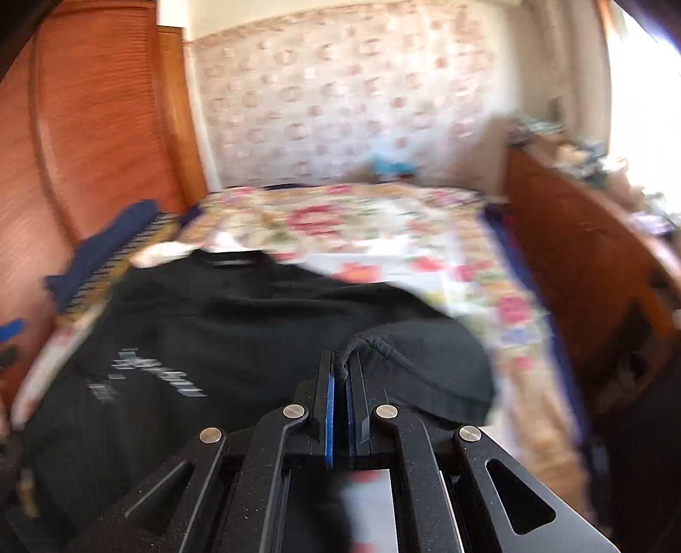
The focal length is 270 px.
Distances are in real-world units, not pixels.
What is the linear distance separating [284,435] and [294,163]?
2.138 m

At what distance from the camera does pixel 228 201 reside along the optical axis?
131.1 cm

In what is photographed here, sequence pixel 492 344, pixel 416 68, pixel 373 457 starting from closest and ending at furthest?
pixel 373 457, pixel 492 344, pixel 416 68

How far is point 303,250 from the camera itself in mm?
917

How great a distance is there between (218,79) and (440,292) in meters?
2.220

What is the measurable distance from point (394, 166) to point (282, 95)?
0.983m

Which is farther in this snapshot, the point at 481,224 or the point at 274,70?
the point at 274,70

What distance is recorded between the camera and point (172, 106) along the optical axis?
992mm

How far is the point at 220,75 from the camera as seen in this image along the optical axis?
152.7cm

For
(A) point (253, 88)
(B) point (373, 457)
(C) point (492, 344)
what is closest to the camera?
(B) point (373, 457)

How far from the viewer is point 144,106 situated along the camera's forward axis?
82.2 centimetres

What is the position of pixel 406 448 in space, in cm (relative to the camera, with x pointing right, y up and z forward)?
(1.8, -4.6, 6.1)

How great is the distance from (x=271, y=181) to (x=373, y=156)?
33.39 inches

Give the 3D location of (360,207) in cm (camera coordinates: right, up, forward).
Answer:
(8.8, 30.4, 116.2)

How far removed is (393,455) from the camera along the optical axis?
6.4cm

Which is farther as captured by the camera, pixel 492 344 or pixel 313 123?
pixel 313 123

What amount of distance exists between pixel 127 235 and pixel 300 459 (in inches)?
19.64

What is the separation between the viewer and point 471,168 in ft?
5.621

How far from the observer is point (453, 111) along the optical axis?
4.908ft

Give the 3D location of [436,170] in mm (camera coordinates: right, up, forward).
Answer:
(697, 786, 1783)

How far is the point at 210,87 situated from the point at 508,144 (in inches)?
91.28

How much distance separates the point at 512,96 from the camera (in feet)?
4.303

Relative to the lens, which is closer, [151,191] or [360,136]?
[151,191]
